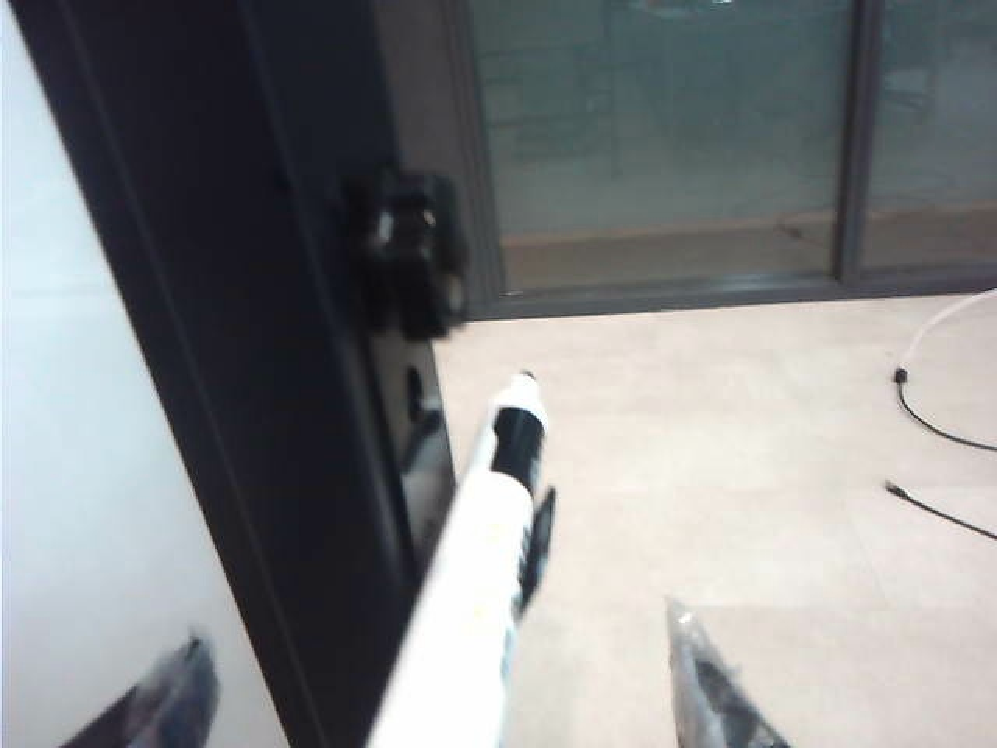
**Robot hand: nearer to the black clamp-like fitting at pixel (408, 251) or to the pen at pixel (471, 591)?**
The pen.

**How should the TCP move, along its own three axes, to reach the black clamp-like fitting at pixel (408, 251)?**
4 mm left / 49 mm up / 20 mm forward.

